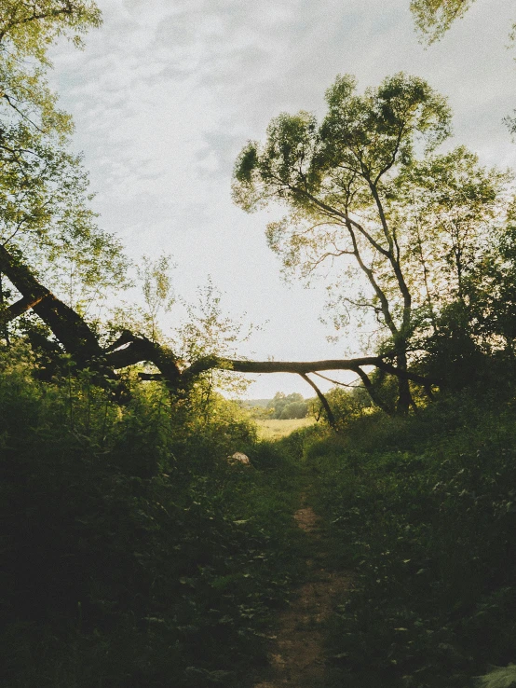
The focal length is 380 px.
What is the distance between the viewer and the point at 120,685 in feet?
10.7

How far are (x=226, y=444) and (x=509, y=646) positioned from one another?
32.6 ft

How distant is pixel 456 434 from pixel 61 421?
33.3 feet

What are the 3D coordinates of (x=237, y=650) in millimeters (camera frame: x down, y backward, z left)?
(3154, -3963, 206)

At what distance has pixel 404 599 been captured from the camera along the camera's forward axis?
171 inches

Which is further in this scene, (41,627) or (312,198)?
(312,198)

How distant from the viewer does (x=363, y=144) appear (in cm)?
2116

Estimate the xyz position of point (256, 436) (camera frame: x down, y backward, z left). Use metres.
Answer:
(4.40, -18.23, 0.07)

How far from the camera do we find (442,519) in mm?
5848

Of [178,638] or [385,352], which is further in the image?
[385,352]

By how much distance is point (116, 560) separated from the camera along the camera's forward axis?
471 cm

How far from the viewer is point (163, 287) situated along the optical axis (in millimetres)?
16703

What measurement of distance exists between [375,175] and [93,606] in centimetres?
2355

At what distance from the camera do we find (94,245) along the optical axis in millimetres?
14797

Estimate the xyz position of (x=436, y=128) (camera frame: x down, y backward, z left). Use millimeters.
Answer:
(-11464, -20438, -9484)

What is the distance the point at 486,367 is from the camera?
46.6 ft

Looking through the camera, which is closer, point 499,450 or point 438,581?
point 438,581

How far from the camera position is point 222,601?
4648mm

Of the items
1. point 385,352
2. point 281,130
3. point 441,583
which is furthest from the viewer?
point 281,130

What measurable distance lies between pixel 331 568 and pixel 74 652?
3.86 metres

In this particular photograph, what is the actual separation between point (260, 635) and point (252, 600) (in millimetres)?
665

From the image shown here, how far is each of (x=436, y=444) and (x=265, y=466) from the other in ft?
20.0

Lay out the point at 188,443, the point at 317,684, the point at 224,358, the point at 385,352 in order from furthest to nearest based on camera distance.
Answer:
the point at 385,352 > the point at 224,358 > the point at 188,443 > the point at 317,684
